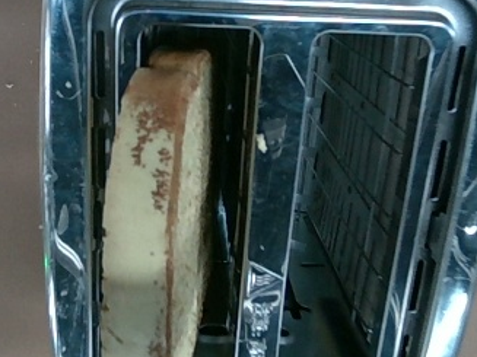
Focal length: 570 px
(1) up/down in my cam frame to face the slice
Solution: up
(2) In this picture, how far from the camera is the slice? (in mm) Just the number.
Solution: 145
